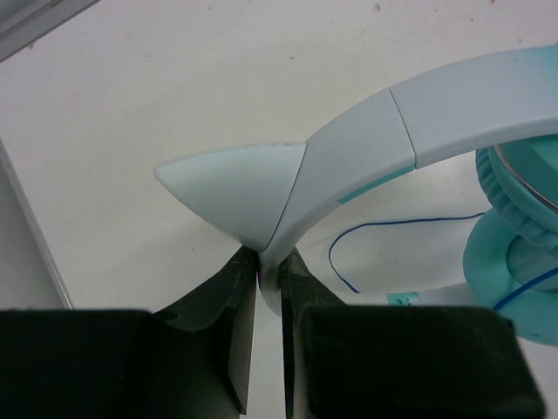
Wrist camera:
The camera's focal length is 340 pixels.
(1) Looking at this photo, is the spot at (172, 35) or the spot at (530, 23) farther from where the picture was taken? Reply in plain English.
Solution: The spot at (172, 35), it's more distant.
(2) what is distance of the spot at (275, 351) to the camera
Reply in plain English.
Solution: Roughly 38.3 centimetres from the viewpoint.
(3) Find the depth of the spot at (365, 43). Reply in plain English.
Solution: About 34.0 centimetres from the camera.
(4) Estimate the camera's range to the spot at (319, 39). Reply in plain English.
Solution: The spot at (319, 39) sits about 34.7 centimetres away.
